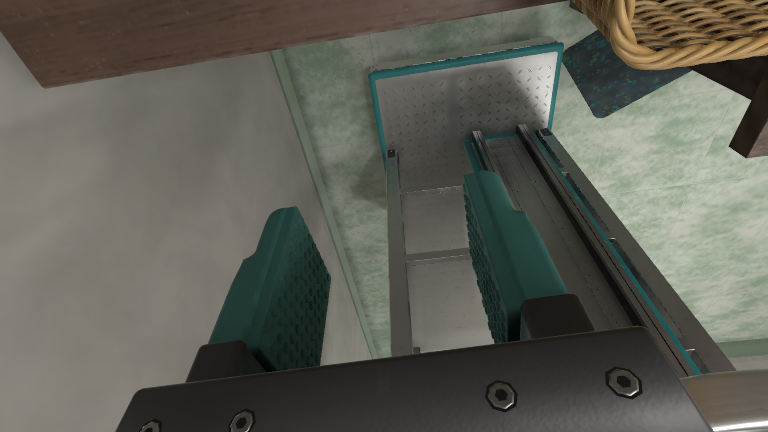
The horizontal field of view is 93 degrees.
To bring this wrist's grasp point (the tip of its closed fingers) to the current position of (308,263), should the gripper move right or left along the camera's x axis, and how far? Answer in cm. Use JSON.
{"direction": "left", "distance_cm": 2.7}

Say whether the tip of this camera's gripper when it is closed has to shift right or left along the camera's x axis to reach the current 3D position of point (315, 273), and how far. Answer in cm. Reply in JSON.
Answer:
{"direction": "left", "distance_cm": 2.6}

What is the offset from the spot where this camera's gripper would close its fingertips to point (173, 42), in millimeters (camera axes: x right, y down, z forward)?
(-174, -147, 170)

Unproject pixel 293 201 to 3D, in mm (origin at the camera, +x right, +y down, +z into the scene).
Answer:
(-273, -44, 1113)

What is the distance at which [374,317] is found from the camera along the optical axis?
2062mm

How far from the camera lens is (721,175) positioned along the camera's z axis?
1.474 metres

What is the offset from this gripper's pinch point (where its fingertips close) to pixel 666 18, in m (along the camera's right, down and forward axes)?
(0.182, -0.134, 0.109)

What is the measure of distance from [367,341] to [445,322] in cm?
116.2

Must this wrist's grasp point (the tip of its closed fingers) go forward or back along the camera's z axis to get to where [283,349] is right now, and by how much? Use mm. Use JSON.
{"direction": "back", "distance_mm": 36}

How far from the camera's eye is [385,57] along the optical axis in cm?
117.3

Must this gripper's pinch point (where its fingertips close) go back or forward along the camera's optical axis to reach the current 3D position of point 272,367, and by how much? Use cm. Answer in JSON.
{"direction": "back", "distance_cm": 4.2}

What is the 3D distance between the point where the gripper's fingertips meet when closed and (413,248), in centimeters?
104.5

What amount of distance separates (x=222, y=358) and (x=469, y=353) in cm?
5.3

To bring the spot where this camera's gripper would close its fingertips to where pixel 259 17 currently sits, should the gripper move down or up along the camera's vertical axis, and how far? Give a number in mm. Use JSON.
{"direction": "up", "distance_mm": 162}

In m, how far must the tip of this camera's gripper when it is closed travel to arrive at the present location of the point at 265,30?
0.246

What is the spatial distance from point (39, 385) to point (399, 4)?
0.463 metres

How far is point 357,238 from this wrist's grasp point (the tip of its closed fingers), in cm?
155.1

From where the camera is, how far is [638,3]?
0.850 feet

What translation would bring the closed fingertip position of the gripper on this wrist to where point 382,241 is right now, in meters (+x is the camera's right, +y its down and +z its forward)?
(-0.009, 0.111, 1.557)

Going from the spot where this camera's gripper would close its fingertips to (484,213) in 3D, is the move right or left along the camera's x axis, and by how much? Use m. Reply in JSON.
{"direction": "right", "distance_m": 0.025}
